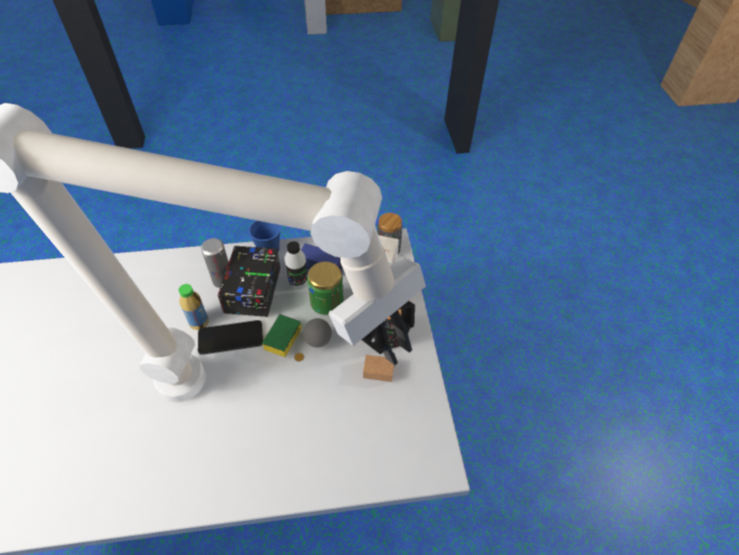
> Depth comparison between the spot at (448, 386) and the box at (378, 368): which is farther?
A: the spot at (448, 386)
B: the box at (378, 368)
A: the spot at (448, 386)
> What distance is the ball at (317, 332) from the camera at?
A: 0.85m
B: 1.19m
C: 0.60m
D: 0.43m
B: 1.19m
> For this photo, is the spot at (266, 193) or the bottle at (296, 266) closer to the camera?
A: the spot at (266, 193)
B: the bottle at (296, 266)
A: the spot at (266, 193)
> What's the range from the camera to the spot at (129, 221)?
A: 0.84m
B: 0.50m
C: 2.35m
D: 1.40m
C: 2.35m
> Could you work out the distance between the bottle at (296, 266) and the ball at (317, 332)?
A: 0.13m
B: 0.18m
B: 0.18m
